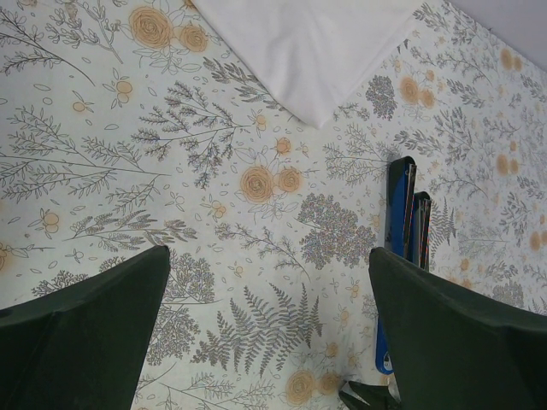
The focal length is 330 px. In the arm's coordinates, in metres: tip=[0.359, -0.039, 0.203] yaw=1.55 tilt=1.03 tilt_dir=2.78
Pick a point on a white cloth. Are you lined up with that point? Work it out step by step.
White cloth: at (310, 50)
Where the gripper would land, going straight down: (171, 239)
Offset right in the picture ≈ 0.144 m
Offset up in the picture ≈ 0.212 m
Picture right, in the arm's axes = (cos(yaw), sin(yaw)) = (cos(1.55), sin(1.55)) = (0.021, 1.000)
Picture up, in the arm's axes = (-sin(yaw), cos(yaw)) = (-1.000, 0.021)
Move = offset right × picture right + offset up × picture up = 0.144 × (0.021, 1.000) + 0.212 × (-1.000, 0.021) = (-0.209, 0.148) m
New position = tip + move = (0.359, -0.039) + (-0.209, 0.148) = (0.150, 0.109) m
Length of the move = √((-0.209)² + 0.148²) = 0.256 m
Lined up (within 0.02 m)? 0.256 ≥ 0.02, so no
